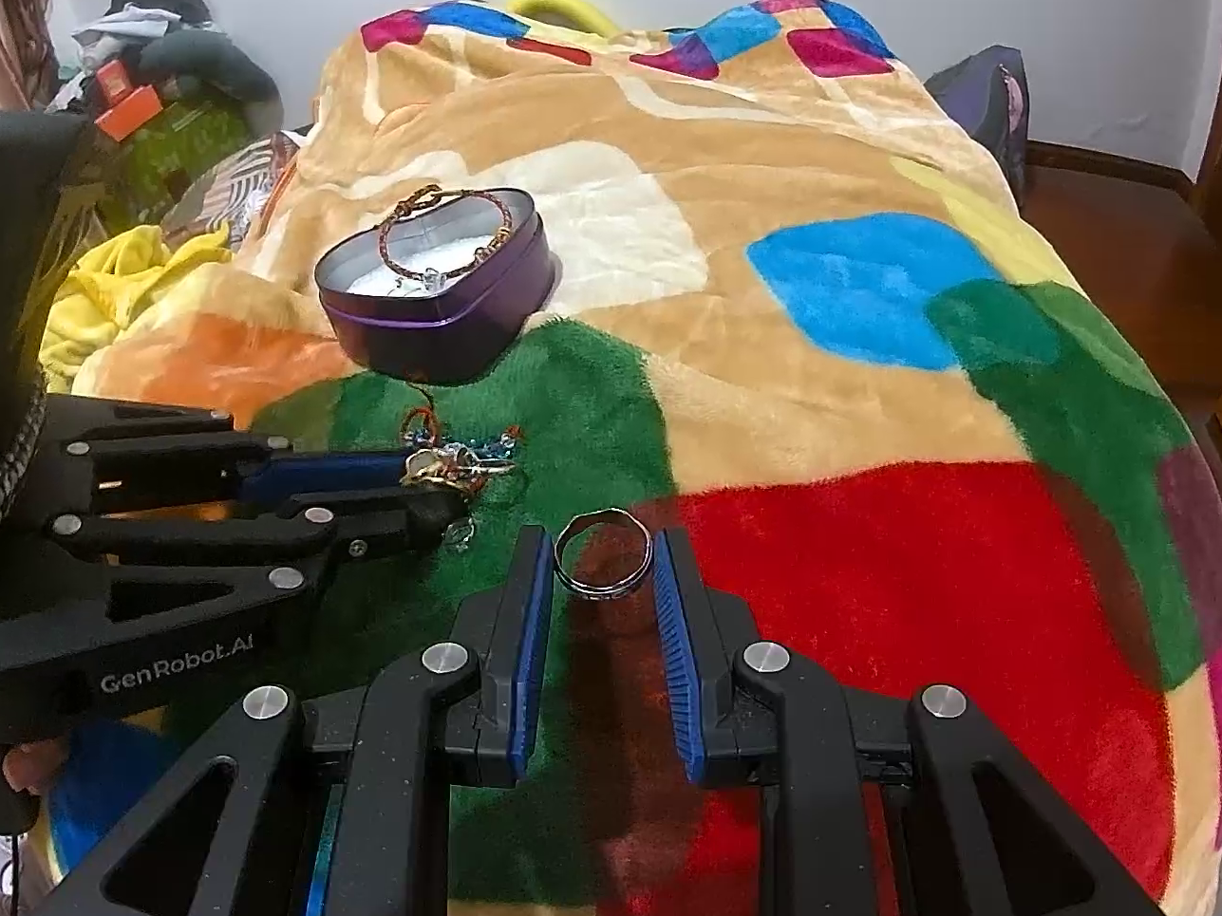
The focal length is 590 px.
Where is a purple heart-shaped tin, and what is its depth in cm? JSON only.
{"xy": [442, 335], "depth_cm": 19.2}
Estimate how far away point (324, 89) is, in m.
0.66
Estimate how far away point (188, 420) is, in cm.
14.8
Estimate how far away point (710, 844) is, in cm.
9.2
